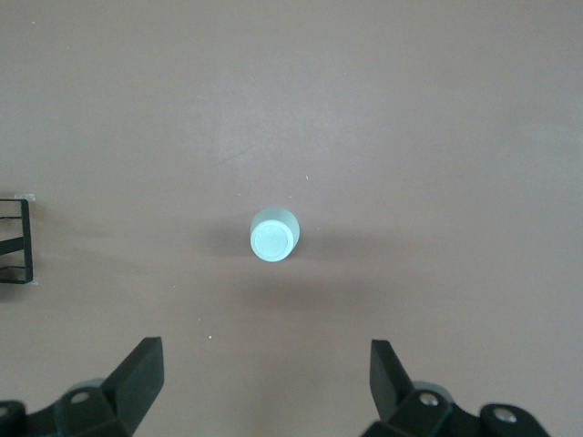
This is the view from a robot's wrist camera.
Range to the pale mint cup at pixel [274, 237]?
Somewhere near 46.0 centimeters.
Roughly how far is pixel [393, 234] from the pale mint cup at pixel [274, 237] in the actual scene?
Around 19.9 centimeters.
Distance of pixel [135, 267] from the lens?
55.2 centimeters, roughly.
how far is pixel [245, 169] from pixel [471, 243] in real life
About 36.8 centimeters, straight-line.
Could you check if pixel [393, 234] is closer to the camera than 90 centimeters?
Yes
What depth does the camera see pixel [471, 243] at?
Around 54.7 centimeters.
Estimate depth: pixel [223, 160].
I'd say 52.9 centimeters.
